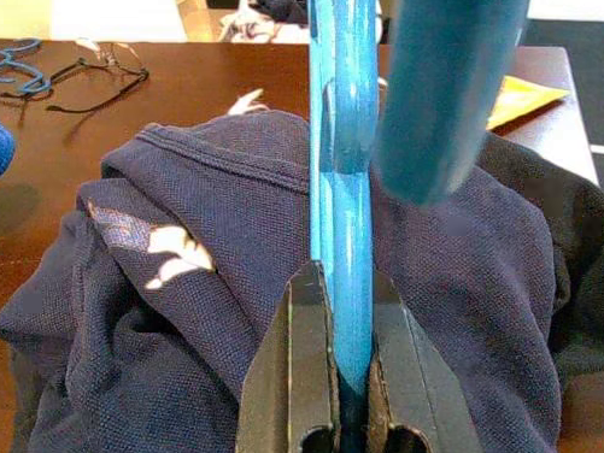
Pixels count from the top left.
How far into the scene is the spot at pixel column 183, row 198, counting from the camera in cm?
18.5
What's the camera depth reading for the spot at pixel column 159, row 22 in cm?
90.6
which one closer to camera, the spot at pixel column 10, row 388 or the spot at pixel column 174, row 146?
spot at pixel column 174, row 146
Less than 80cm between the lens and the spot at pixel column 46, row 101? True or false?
True
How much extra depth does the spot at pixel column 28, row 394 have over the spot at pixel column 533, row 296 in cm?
6.7
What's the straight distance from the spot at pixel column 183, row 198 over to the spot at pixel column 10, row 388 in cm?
17.1
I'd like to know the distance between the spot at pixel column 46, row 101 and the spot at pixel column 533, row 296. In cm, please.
56.3
